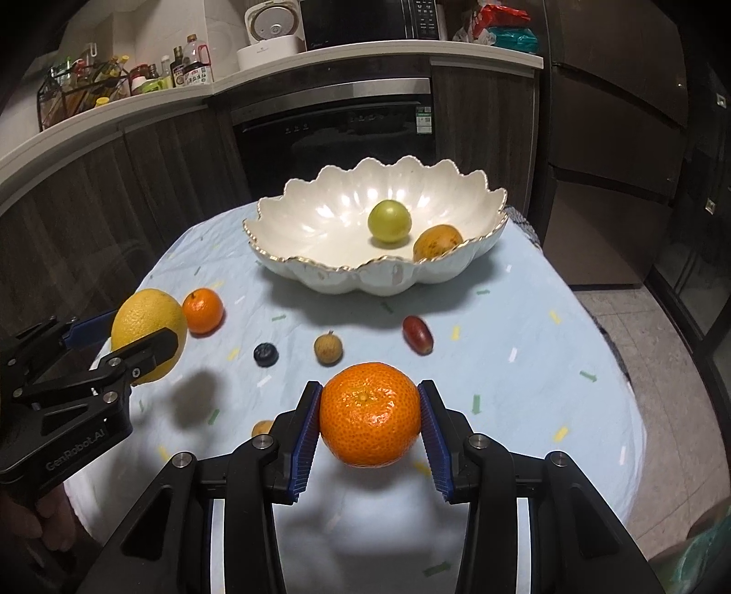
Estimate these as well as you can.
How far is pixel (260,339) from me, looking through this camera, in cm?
23.9 centimeters
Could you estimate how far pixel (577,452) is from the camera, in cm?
12.7 centimeters
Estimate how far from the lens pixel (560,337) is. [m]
0.194 meters
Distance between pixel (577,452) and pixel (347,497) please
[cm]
14.7 centimeters
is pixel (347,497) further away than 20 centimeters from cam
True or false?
false
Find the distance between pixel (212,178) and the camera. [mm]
646 millimeters
